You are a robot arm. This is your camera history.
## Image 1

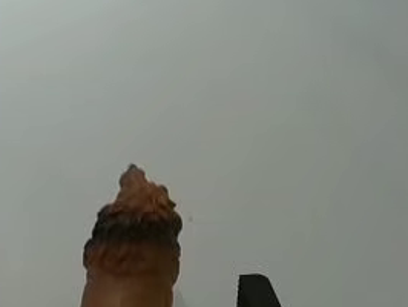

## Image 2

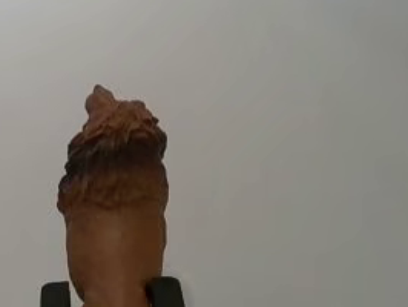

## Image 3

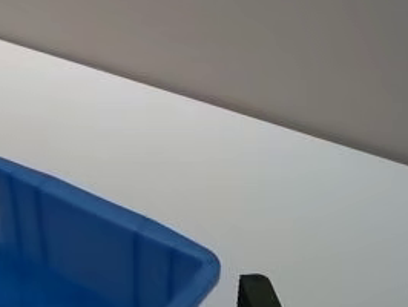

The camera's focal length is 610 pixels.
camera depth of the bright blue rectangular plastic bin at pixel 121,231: 34.4 cm
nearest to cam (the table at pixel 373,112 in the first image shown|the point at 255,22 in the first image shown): the table at pixel 373,112 in the first image shown
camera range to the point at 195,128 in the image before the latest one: 32.7 cm
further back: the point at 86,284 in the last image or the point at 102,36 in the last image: the point at 102,36 in the last image
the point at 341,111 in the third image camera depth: 54.5 cm
